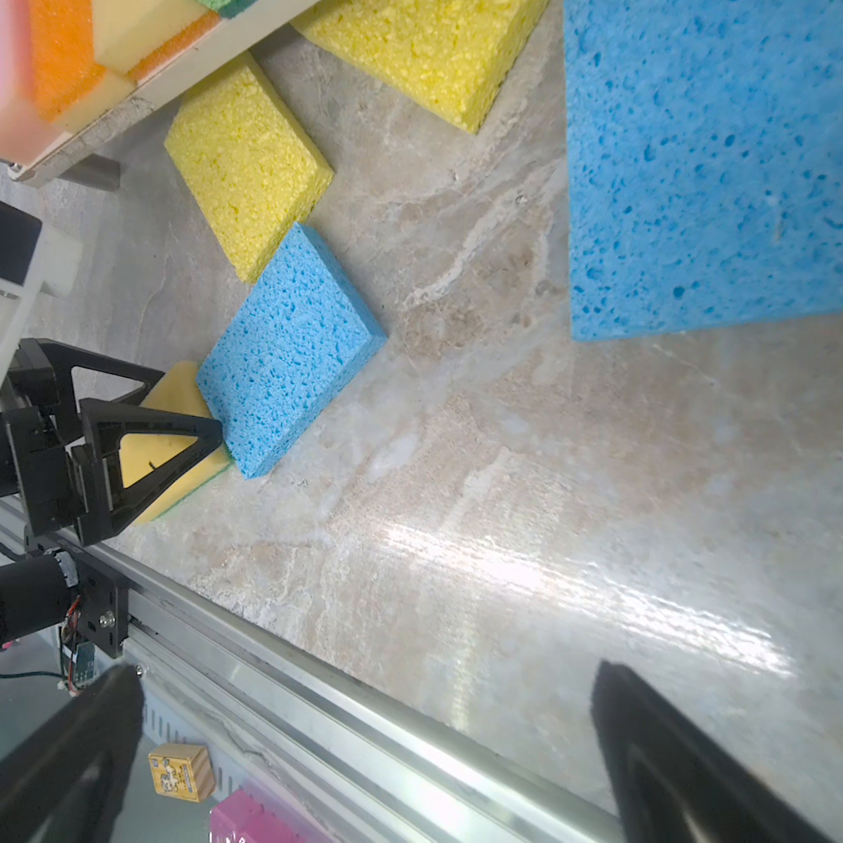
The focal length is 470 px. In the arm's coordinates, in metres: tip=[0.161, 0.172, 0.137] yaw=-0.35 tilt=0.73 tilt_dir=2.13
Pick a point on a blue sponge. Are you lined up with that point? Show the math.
Blue sponge: at (709, 89)
Where the gripper would land, going straight down: (553, 541)
Gap right in the image: about 0.050 m
Gap up in the image: about 0.148 m
Image right, in the arm's axes = (cos(yaw), sin(yaw)) = (cos(-0.35), sin(-0.35)) = (0.939, -0.343)
Image up, in the arm's axes = (-sin(yaw), cos(yaw)) = (0.343, 0.939)
Move = gap right * image right + gap up * image up = 0.050 * (0.939, -0.343) + 0.148 * (0.343, 0.939) = (0.098, 0.122) m
Goal = tip + move = (0.161, 0.172) + (0.098, 0.122) = (0.259, 0.294) m
Length of the move = sqrt(0.098^2 + 0.122^2) = 0.156 m
Lined up (within 0.02 m)? 0.156 >= 0.02, so no
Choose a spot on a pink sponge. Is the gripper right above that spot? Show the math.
Pink sponge: at (12, 133)
Where the gripper would land, going straight down: (553, 541)
Gap right in the image: about -0.292 m
Gap up in the image: about 0.204 m
Image right, in the arm's axes = (cos(yaw), sin(yaw)) = (cos(-0.35), sin(-0.35)) = (0.939, -0.343)
Image up, in the arm's axes = (-sin(yaw), cos(yaw)) = (0.343, 0.939)
Move = gap right * image right + gap up * image up = -0.292 * (0.939, -0.343) + 0.204 * (0.343, 0.939) = (-0.204, 0.292) m
Goal = tip + move = (0.161, 0.172) + (-0.204, 0.292) = (-0.043, 0.464) m
Length of the move = sqrt((-0.204)^2 + 0.292^2) = 0.356 m
Lined up (within 0.02 m)? 0.356 >= 0.02, so no
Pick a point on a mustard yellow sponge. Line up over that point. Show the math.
Mustard yellow sponge: at (256, 171)
Where the gripper would land, going straight down: (553, 541)
Gap right in the image: about -0.157 m
Gap up in the image: about 0.175 m
Image right, in the arm's axes = (cos(yaw), sin(yaw)) = (cos(-0.35), sin(-0.35)) = (0.939, -0.343)
Image up, in the arm's axes = (-sin(yaw), cos(yaw)) = (0.343, 0.939)
Move = gap right * image right + gap up * image up = -0.157 * (0.939, -0.343) + 0.175 * (0.343, 0.939) = (-0.087, 0.218) m
Goal = tip + move = (0.161, 0.172) + (-0.087, 0.218) = (0.074, 0.390) m
Length of the move = sqrt((-0.087)^2 + 0.218^2) = 0.235 m
Already lined up (within 0.02 m)? 0.235 >= 0.02, so no
